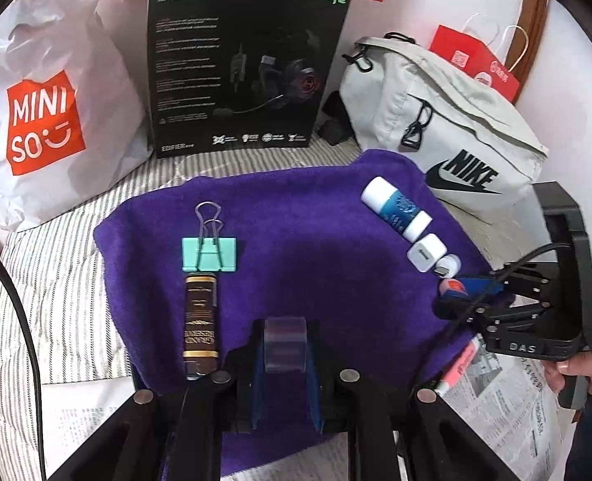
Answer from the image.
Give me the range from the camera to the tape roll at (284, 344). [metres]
The depth is 0.104 metres.
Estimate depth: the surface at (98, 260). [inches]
Looks like 7.0 inches.
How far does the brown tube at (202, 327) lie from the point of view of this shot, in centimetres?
The depth is 15.2 centimetres.
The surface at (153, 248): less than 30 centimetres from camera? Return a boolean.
true
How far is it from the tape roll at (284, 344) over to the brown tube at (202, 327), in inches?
It comes to 3.0 inches.
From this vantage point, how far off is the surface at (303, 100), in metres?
About 0.286 metres from the camera.
